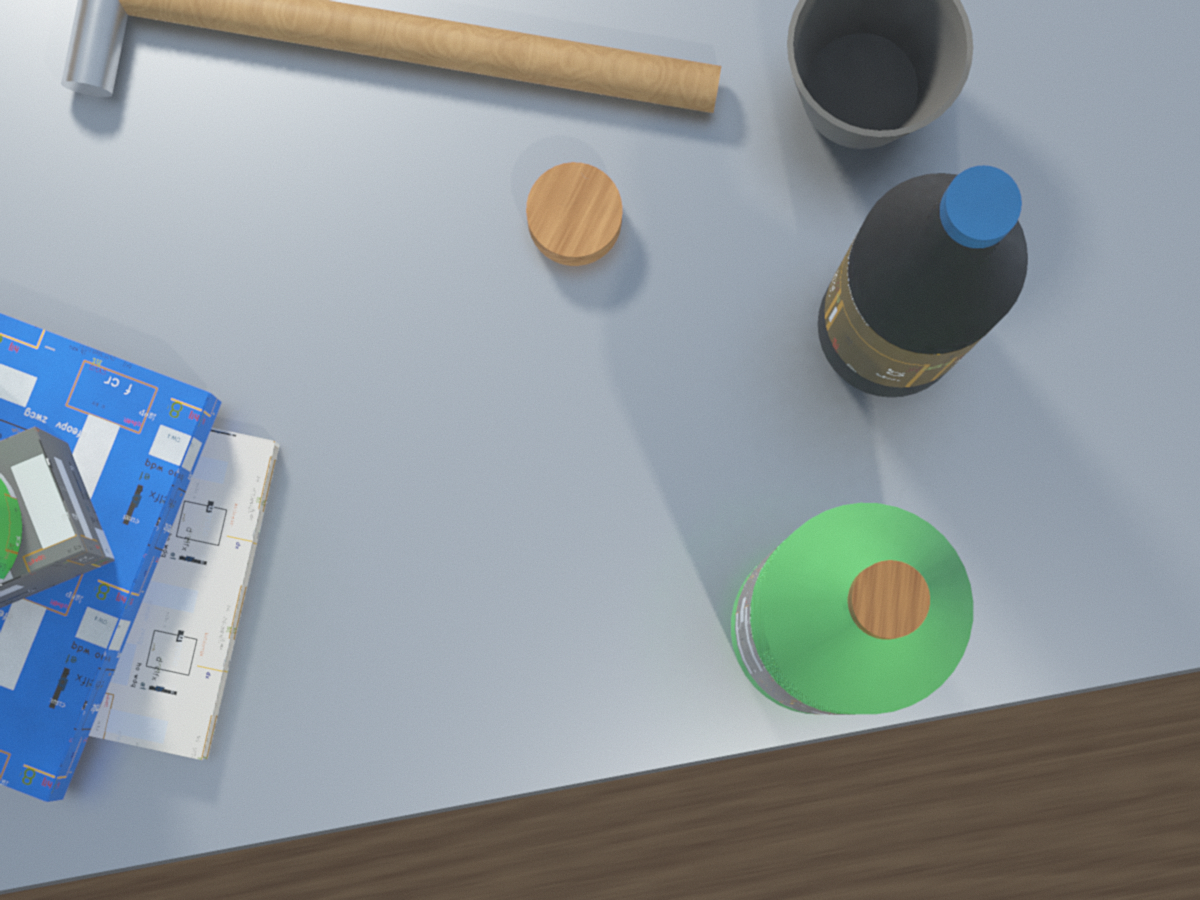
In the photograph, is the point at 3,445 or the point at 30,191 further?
the point at 30,191

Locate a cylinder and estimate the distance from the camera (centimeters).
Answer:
(574, 213), 123.2 centimeters

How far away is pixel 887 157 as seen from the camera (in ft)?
4.136

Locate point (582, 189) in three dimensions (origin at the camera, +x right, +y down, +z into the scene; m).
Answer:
(-0.009, -0.133, 1.233)

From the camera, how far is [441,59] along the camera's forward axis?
1245 millimetres

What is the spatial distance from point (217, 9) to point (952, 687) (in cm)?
51.3

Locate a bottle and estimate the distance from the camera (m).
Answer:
(854, 613), 0.925 m

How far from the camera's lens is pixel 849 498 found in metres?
1.241

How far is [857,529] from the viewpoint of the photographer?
983mm

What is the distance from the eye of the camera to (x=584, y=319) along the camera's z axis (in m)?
1.251

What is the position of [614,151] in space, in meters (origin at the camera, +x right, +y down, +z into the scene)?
(0.008, -0.156, 1.261)

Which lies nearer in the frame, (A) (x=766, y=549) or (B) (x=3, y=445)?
(B) (x=3, y=445)

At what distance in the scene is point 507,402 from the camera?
124.6 centimetres

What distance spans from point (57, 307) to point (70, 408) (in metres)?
0.083

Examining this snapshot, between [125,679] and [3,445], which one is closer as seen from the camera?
[3,445]

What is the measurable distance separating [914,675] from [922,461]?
0.922ft

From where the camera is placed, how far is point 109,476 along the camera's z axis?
46.76 inches

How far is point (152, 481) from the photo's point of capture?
3.896 feet

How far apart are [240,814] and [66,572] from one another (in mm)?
161
